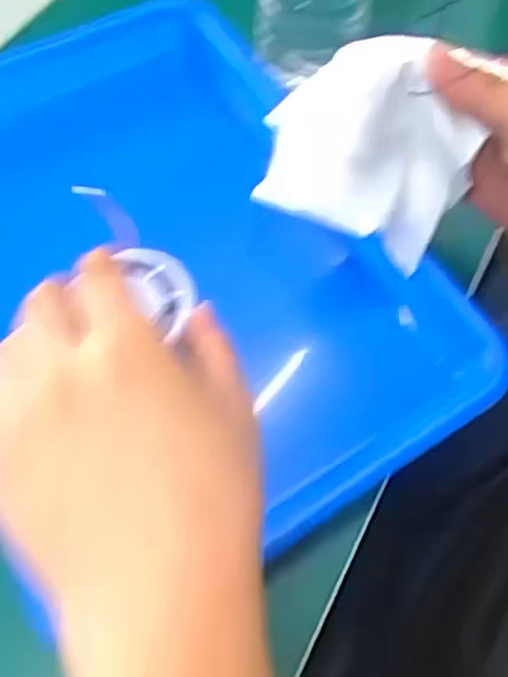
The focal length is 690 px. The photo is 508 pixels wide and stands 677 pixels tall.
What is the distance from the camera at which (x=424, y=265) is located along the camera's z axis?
0.37m

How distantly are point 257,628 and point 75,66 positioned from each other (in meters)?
0.36

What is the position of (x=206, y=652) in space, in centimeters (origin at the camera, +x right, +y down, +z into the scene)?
(-1.4, 9.4, 21.4)

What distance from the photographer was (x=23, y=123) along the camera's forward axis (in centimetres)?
45.2

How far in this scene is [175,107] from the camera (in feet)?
1.58

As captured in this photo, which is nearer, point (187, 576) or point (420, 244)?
point (187, 576)

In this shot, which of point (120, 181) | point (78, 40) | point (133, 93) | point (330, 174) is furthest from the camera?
point (120, 181)

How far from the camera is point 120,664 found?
212mm

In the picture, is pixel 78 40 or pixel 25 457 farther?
pixel 78 40

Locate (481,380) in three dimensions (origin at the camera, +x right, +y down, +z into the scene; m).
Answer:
(0.114, 0.021, 0.345)

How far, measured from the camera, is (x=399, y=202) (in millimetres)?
344

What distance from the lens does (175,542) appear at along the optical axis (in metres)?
0.22

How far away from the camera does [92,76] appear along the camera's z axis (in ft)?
1.47

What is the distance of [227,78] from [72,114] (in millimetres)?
109

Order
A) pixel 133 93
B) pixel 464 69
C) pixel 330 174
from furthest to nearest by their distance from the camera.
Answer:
1. pixel 133 93
2. pixel 330 174
3. pixel 464 69

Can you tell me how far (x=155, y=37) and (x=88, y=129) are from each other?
84 mm

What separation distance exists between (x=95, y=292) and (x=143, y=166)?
0.29 m

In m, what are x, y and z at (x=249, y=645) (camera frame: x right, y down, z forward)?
(-0.001, 0.093, 0.216)

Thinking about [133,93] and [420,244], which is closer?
[420,244]

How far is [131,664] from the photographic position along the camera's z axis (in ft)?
0.70

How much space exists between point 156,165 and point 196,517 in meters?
0.36

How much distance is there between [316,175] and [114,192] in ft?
0.79

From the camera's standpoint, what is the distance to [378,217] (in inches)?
13.30
